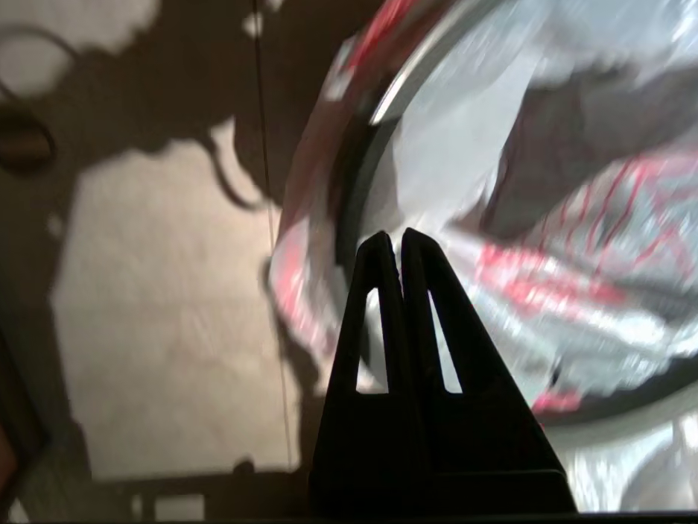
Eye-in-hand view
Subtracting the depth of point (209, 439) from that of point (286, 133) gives -159 mm.
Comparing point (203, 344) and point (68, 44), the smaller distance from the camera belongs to point (68, 44).
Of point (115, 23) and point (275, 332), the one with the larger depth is point (275, 332).
